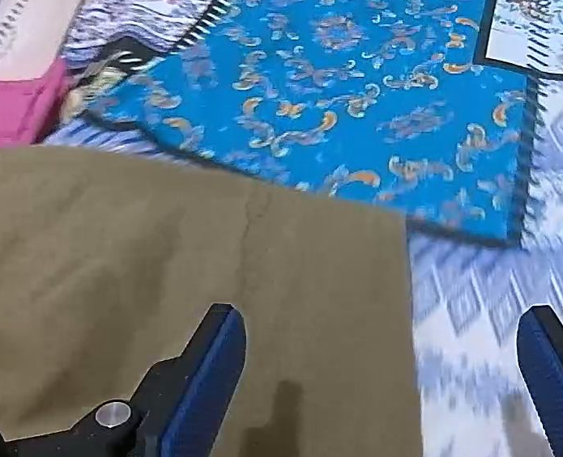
<question>Of pixel [10, 306] and pixel [312, 99], which has the smaller depth?
1: pixel [10, 306]
2: pixel [312, 99]</question>
<answer>1</answer>
<question>Tell me the distance between pixel [312, 99] and pixel [415, 217].
1: 18.6 centimeters
2: 9.4 centimeters
3: 6.7 centimeters
4: 13.2 centimeters</question>
<answer>2</answer>
<question>Estimate the camera's range to pixel [125, 47].
1: 150.1 centimeters
2: 55.2 centimeters
3: 91.0 centimeters
4: 33.5 centimeters</question>
<answer>4</answer>
<question>what's the real distance pixel [80, 408] to pixel [10, 306]
1: 38.1 centimeters
2: 9.1 centimeters
3: 4.5 centimeters
4: 18.6 centimeters</question>
<answer>3</answer>
<question>From where this photo was taken, how far away is pixel [390, 63]?
1: 28.0 centimeters
2: 134.7 centimeters
3: 12.7 centimeters
4: 61.4 centimeters</question>
<answer>1</answer>
<question>Measure pixel [125, 47] to pixel [390, 63], straight line.
1: 19.0 centimeters
2: 29.3 centimeters</question>
<answer>1</answer>
<question>Checking: how far is pixel [415, 217] from my camera right now?
1: 22.0 centimeters
2: 42.0 centimeters</question>
<answer>1</answer>
<question>Next: pixel [80, 408] or pixel [193, 447], which is closer to the camera?
1: pixel [193, 447]
2: pixel [80, 408]</question>
<answer>1</answer>
